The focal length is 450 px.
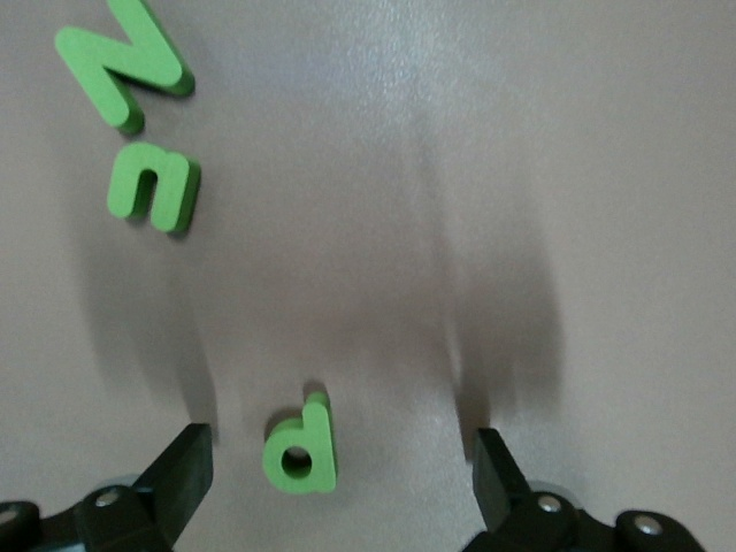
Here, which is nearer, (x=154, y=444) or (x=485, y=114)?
(x=485, y=114)

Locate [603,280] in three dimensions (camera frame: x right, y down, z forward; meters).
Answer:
(0.073, 0.000, 0.140)

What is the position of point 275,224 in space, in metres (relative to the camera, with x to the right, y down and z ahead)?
(-0.031, -0.018, 0.143)

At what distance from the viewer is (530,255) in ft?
0.460

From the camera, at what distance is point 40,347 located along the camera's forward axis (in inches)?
6.10

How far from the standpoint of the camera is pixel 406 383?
14.9cm

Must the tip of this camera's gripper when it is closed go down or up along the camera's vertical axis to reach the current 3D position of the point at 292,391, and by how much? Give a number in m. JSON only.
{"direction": "up", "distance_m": 0.024}

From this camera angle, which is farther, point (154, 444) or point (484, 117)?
point (154, 444)

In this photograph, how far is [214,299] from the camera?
14.9 cm

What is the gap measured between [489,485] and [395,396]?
4.0 cm

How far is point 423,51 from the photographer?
0.434ft

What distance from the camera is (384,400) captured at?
0.151m

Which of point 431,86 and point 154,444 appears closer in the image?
point 431,86

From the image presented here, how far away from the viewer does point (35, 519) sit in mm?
99

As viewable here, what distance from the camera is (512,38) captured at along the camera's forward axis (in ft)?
0.428

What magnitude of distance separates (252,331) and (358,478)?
0.064 m

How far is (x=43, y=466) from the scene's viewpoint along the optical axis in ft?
0.533

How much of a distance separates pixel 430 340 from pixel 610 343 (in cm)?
5.8

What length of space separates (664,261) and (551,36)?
7.7cm

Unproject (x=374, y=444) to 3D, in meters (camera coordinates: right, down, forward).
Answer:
(0.001, 0.057, 0.154)

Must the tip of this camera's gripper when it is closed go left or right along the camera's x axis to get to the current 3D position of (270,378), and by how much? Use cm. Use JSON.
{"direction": "left", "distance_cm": 2.4}

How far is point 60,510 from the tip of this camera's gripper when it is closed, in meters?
0.108

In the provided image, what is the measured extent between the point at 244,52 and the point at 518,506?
14.7 cm

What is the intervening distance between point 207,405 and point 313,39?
125 millimetres

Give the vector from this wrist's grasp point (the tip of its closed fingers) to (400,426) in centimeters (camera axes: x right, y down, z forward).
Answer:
(2.0, -1.3, -1.2)
